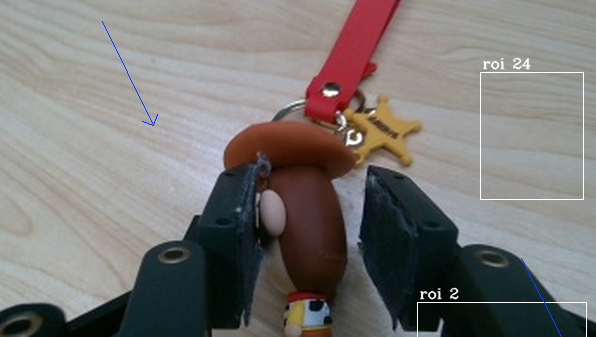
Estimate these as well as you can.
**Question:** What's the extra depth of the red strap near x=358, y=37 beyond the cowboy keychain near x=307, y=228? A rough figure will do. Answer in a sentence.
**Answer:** Relative to the camera, the red strap near x=358, y=37 is deeper than the cowboy keychain near x=307, y=228 by 73 millimetres.

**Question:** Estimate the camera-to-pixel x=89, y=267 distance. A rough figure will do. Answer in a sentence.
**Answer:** The estimated depth of pixel x=89, y=267 from the camera is 116 millimetres.

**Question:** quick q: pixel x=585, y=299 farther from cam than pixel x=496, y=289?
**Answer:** yes

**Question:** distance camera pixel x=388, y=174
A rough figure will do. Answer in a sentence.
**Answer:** The distance from the camera to pixel x=388, y=174 is 94 millimetres.

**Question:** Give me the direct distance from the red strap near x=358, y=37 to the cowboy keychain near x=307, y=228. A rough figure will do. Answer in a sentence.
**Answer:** The straight-line distance between the red strap near x=358, y=37 and the cowboy keychain near x=307, y=228 is 104 millimetres.

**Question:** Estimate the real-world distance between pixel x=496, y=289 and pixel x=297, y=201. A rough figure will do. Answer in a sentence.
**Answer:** Measured point to point, pixel x=496, y=289 and pixel x=297, y=201 are 46 millimetres apart.

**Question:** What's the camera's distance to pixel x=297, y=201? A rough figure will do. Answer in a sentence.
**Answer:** Seen from the camera, pixel x=297, y=201 lies at a depth of 92 millimetres.

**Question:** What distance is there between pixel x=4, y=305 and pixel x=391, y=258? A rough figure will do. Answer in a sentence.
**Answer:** In the real scene, pixel x=4, y=305 and pixel x=391, y=258 are separated by 117 millimetres, point to point.

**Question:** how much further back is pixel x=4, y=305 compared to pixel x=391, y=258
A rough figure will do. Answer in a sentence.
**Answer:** The additional distance from the camera to pixel x=4, y=305, beyond pixel x=391, y=258, is 28 millimetres.

